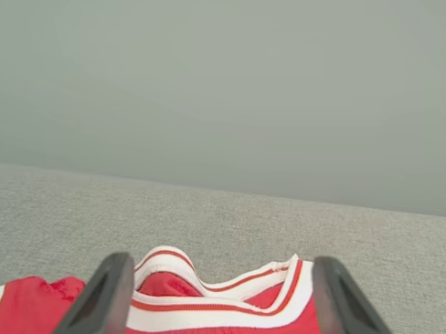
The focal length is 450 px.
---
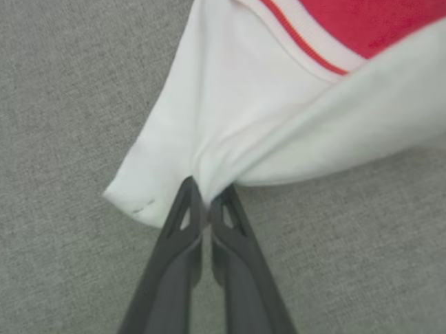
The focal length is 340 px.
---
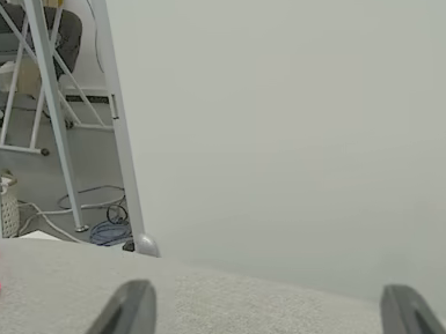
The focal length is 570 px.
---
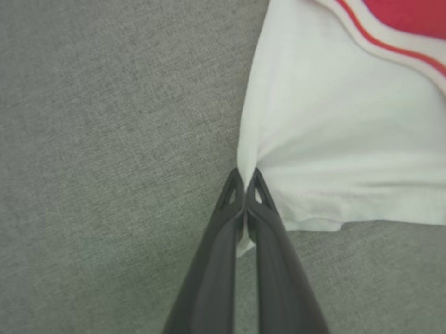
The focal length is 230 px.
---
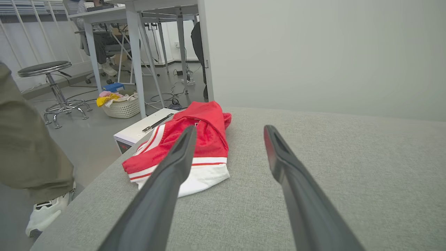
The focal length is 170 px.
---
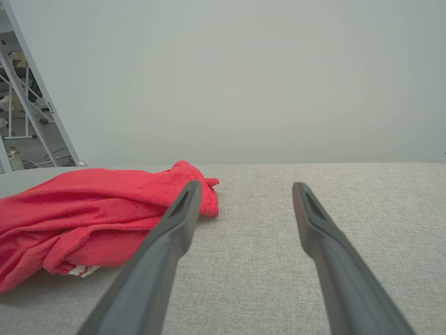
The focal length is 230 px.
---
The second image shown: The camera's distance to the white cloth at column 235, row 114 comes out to 132mm.
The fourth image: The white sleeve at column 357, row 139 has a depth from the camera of 106mm.
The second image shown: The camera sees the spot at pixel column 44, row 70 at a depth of 149mm.
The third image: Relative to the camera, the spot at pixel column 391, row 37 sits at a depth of 569mm.
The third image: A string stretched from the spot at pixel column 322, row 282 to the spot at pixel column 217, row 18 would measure 342mm.
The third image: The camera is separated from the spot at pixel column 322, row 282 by 700mm.
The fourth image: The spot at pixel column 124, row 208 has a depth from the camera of 115mm.
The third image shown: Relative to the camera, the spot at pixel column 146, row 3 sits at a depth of 738mm.
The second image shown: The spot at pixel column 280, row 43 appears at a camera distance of 139mm.
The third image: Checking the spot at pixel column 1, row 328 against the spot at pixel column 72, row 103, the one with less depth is the spot at pixel column 1, row 328.
